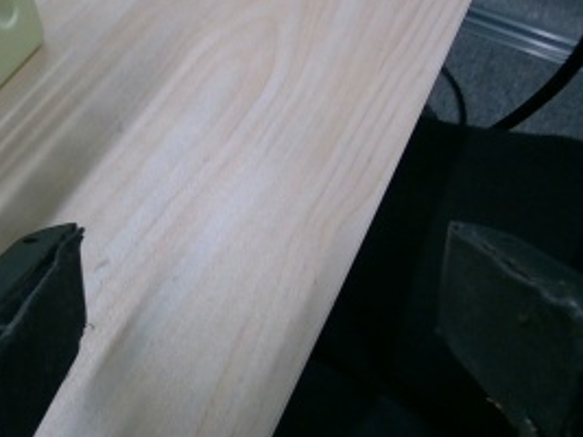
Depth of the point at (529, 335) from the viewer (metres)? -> Estimated at 0.070 metres.
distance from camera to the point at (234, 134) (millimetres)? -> The depth is 144 millimetres.
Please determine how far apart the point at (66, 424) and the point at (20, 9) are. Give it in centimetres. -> 11.8 centimetres
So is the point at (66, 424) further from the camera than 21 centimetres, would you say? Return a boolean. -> False
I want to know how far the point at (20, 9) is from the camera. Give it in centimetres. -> Maybe 13.1 centimetres.
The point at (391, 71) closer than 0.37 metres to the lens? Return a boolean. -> True
